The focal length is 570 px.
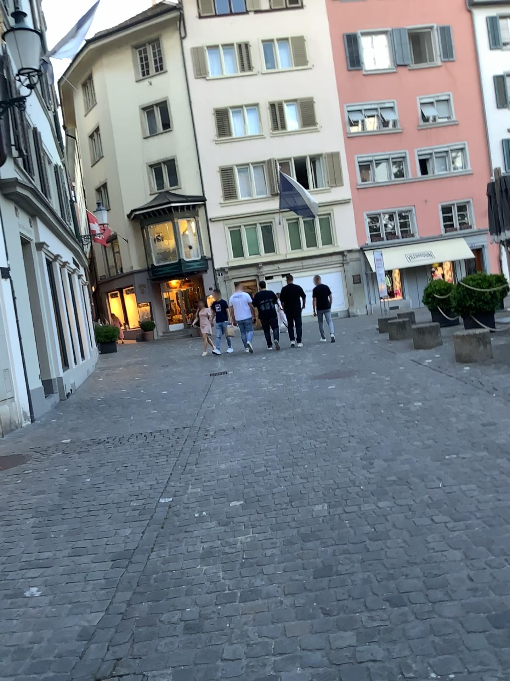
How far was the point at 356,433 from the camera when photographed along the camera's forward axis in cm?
478

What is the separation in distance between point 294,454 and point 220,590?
2.00 m

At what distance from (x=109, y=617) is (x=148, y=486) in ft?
5.82

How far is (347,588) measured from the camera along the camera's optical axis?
2.40 meters

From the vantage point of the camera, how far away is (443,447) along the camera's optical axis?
4.11 m

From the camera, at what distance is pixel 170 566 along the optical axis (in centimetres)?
289

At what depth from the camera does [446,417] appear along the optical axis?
15.7 ft

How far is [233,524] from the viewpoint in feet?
10.9

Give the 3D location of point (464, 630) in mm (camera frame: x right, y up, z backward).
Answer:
(748, -1053, -2008)

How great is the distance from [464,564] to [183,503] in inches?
76.7

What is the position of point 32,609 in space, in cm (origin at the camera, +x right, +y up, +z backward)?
(-103, -128, -263)

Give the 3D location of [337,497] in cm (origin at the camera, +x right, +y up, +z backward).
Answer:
(51, -100, -345)

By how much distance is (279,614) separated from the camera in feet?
7.52

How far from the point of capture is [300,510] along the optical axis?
3.35 m

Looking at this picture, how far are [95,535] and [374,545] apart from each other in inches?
67.4

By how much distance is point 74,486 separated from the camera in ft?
14.6
